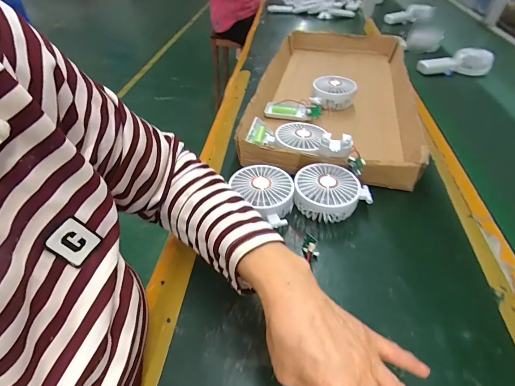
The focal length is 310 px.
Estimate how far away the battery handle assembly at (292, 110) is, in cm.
60.9
